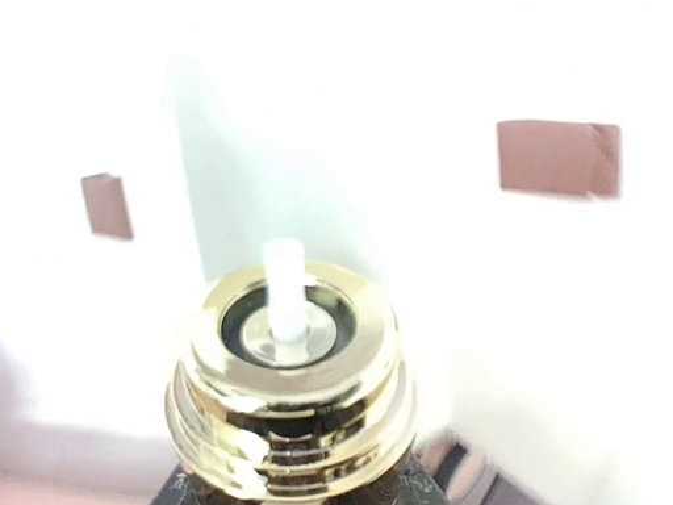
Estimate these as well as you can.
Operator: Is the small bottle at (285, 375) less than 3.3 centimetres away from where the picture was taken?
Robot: no
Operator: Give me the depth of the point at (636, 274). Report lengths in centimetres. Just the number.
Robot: 9.3
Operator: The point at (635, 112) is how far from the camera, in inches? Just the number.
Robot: 3.3
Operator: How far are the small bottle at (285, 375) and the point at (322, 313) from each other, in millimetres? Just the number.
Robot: 14
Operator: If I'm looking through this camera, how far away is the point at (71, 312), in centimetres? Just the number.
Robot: 16.3
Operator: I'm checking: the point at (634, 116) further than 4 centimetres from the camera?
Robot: yes
